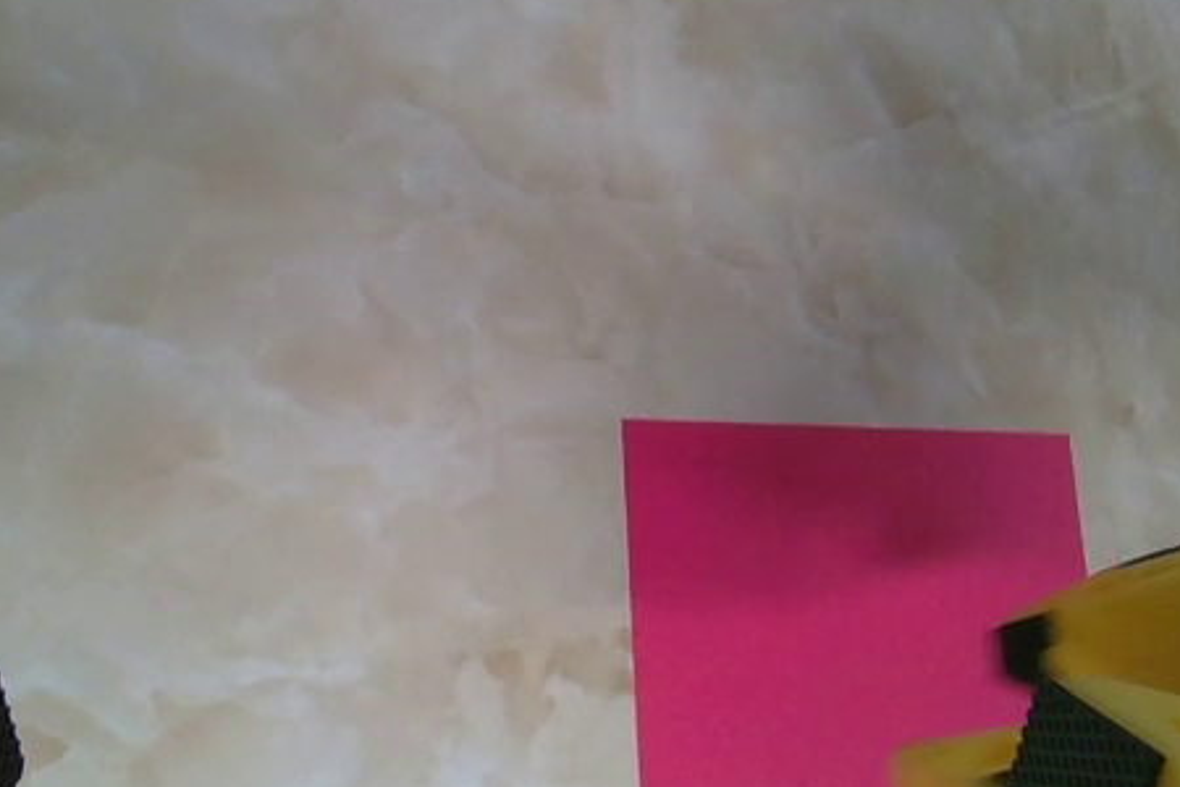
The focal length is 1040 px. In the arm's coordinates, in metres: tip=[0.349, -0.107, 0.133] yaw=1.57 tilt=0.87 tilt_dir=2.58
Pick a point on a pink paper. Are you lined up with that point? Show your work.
Pink paper: at (824, 573)
Going straight down, the gripper lands at: (171, 659)
Error right in the picture ≈ 0.172 m
Error up in the picture ≈ 0.020 m
Picture right, in the arm's axes = (cos(yaw), sin(yaw)) = (cos(1.57), sin(1.57)) = (0.001, 1.000)
Picture up, in the arm's axes = (-sin(yaw), cos(yaw)) = (-1.000, 0.001)
Move = error right × picture right + error up × picture up = 0.172 × (0.001, 1.000) + 0.020 × (-1.000, 0.001) = (-0.020, 0.172) m
Goal = tip + move = (0.349, -0.107) + (-0.020, 0.172) = (0.329, 0.065) m
Length of the move = √((-0.020)² + 0.172²) = 0.173 m
Lined up (within 0.02 m)? 0.173 ≥ 0.02, so no
